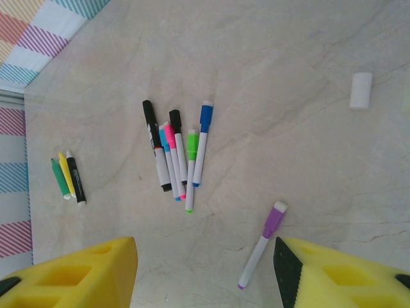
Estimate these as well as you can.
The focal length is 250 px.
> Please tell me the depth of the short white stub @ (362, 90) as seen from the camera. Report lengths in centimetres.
22.7 centimetres
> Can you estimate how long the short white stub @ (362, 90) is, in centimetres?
3.3 centimetres
